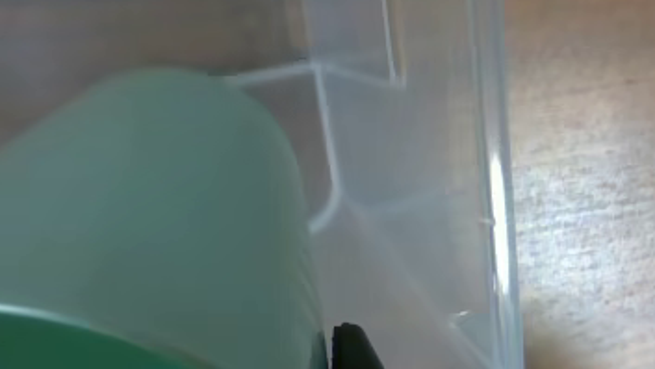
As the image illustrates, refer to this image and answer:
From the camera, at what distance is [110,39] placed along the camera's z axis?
0.233 meters

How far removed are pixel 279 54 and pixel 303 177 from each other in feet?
0.180

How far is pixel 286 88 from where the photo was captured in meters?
0.254

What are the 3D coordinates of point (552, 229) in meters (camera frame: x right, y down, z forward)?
(0.114, 0.022, 0.308)

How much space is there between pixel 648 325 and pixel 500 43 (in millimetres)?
193

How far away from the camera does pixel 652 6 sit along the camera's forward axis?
0.909 feet

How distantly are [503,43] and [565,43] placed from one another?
3.1 cm

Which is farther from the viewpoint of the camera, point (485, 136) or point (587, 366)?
point (587, 366)

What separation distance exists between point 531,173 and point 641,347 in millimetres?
139

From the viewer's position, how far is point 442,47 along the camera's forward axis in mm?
263

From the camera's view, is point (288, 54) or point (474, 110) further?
point (474, 110)

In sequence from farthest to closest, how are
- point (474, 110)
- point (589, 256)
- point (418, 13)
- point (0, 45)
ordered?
point (589, 256) → point (474, 110) → point (418, 13) → point (0, 45)

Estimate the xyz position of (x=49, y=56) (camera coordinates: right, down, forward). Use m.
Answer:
(-0.108, -0.050, 0.230)

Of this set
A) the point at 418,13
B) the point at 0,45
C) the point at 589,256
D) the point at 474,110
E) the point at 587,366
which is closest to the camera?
the point at 0,45

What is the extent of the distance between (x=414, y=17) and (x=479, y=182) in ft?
0.284

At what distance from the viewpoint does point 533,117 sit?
0.932 feet

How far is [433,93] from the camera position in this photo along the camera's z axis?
0.884ft

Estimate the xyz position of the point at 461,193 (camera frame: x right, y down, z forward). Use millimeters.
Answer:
(64, 4, 290)

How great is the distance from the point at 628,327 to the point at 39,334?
31.9 centimetres

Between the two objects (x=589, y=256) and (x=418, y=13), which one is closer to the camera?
(x=418, y=13)

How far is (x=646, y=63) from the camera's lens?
11.29 inches

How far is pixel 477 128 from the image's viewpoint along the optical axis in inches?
11.03

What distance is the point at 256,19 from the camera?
242 mm
